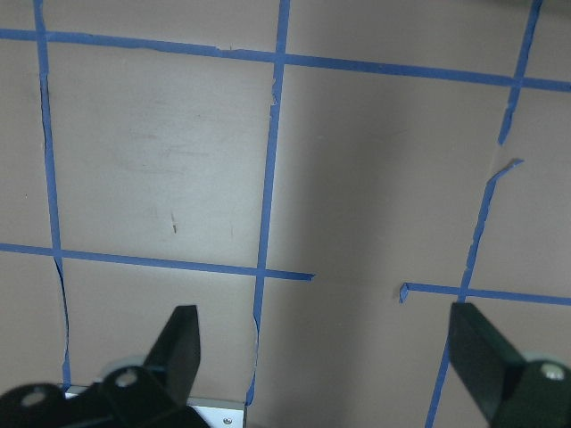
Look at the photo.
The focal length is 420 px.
| camera range to pixel (33, 390) | 3.7 in |
| range to pixel (249, 318) | 20.0 in |
| pixel (72, 53) z-depth | 16.3 in |
| pixel (366, 207) depth estimate | 18.1 in |
| camera depth of pixel (68, 101) | 16.8 in |
| depth to pixel (355, 282) | 19.3 in |
| pixel (136, 21) depth value | 15.9 in |
